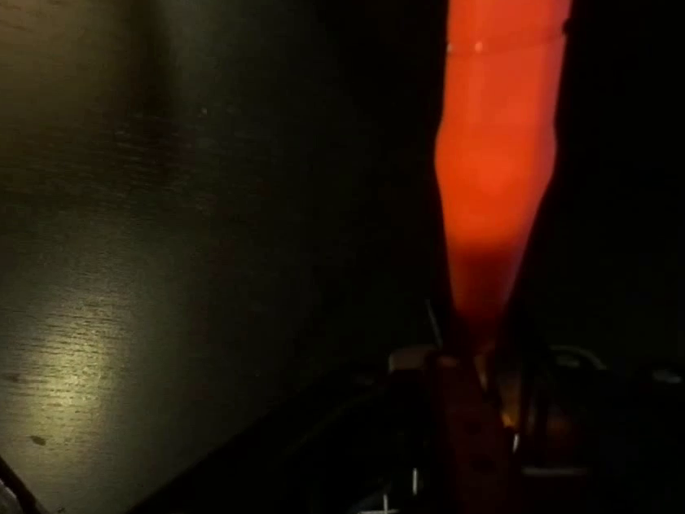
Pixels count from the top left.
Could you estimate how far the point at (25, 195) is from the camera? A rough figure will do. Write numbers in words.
thirty centimetres
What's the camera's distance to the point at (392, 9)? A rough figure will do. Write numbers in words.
twenty-six centimetres
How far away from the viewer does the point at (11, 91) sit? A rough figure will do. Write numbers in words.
twenty-eight centimetres
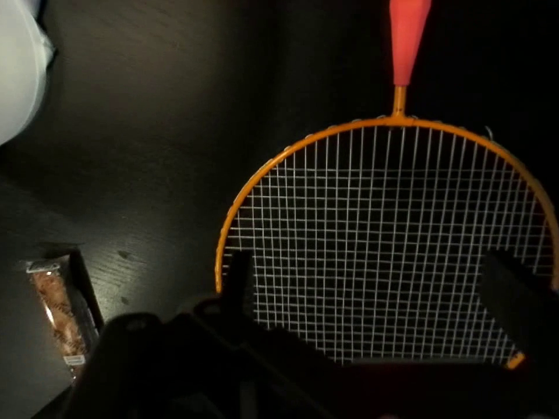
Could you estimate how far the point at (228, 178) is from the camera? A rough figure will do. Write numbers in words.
thirty-six centimetres
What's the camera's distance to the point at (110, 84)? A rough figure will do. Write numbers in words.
thirty-four centimetres
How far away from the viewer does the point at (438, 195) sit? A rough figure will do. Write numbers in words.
thirty-four centimetres
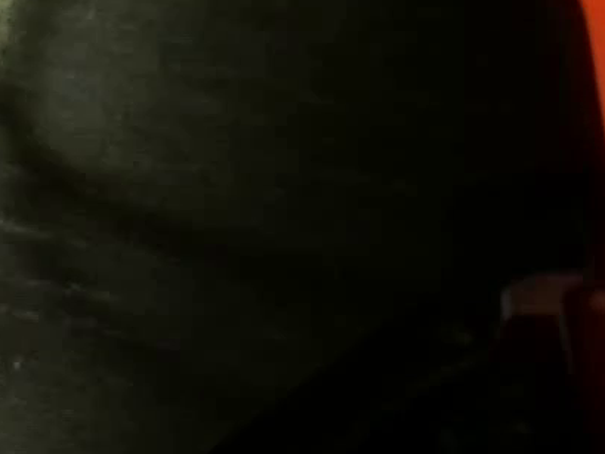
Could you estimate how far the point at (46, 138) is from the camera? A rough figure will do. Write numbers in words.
seventeen centimetres
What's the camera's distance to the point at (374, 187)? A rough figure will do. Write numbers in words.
seventeen centimetres
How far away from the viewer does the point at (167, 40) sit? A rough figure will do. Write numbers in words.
sixteen centimetres
